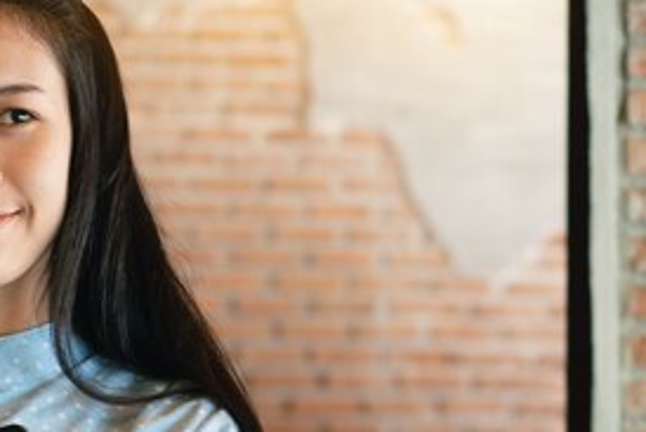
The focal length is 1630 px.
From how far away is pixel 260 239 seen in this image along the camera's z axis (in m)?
3.67

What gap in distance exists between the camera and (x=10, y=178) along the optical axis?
1.43 meters

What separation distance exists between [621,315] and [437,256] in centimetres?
78

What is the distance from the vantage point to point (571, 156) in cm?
321

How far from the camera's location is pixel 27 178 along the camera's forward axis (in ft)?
4.71

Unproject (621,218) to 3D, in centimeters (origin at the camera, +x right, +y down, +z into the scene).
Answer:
(52, 0, 287)

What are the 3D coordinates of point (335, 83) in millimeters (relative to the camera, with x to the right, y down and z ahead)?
(29, -293, 3661)

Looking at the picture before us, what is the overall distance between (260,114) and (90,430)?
7.62 ft

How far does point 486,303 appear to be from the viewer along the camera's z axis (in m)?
3.50

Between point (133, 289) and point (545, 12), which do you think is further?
point (545, 12)

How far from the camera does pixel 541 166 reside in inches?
137

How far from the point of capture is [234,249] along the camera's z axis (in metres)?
3.68

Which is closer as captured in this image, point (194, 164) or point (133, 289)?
point (133, 289)

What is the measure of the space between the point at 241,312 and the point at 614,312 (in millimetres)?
1056

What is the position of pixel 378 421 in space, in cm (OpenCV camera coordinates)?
(12, 45, 354)

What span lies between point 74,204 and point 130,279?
0.31 ft

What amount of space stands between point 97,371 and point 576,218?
1.74m

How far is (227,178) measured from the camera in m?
3.70

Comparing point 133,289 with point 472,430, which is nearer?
point 133,289

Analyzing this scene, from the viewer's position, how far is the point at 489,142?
3.52 meters

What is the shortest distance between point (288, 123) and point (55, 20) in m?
2.18
